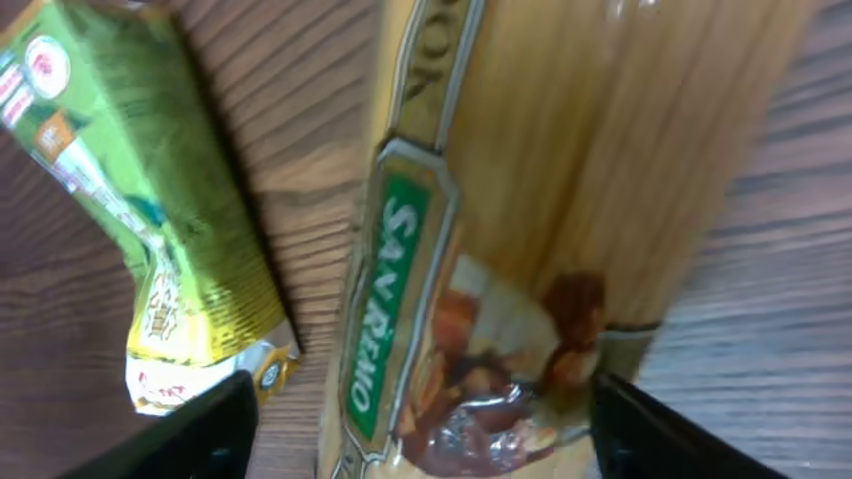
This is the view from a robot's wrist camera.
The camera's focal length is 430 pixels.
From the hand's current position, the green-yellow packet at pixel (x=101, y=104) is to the left.
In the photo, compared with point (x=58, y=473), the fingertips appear higher.
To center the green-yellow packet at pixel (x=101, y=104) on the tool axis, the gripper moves 0.09 m to the left and 0.06 m up.
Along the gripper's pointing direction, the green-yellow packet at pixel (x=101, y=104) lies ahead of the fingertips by 0.05 m.
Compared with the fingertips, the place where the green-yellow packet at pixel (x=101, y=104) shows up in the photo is higher.
